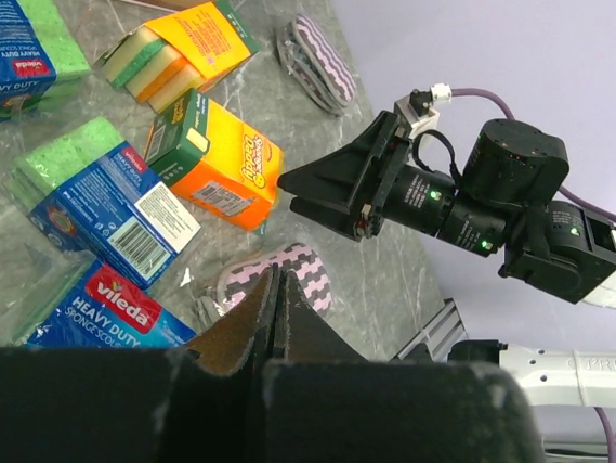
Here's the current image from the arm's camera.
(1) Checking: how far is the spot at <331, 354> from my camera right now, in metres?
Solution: 0.079
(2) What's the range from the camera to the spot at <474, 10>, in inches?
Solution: 29.2
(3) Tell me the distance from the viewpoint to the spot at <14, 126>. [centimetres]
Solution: 30.2
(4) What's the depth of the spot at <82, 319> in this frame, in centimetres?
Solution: 25.4
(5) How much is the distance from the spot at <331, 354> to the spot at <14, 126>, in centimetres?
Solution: 32.9
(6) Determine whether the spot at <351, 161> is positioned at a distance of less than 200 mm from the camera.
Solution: Nope
